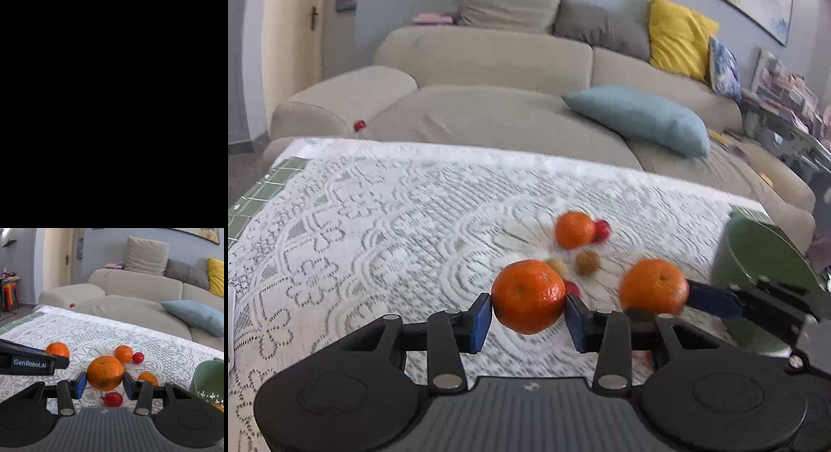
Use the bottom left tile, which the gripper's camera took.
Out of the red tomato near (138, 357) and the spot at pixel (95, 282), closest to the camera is the red tomato near (138, 357).
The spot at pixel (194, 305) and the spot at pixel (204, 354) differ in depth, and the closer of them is the spot at pixel (204, 354).
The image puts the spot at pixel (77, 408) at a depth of 19.5 centimetres.
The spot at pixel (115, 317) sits 63.4 centimetres from the camera.
